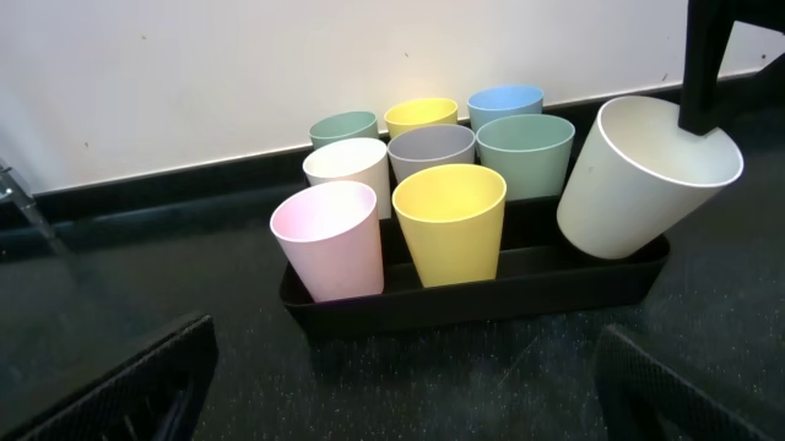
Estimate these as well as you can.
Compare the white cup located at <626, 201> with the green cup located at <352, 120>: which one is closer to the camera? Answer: the white cup
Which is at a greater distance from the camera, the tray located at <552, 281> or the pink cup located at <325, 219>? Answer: the pink cup
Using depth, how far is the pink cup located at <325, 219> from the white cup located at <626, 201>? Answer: approx. 20.2 centimeters
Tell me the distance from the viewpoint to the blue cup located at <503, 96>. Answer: approx. 41.4 centimeters
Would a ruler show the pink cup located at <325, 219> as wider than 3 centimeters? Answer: yep
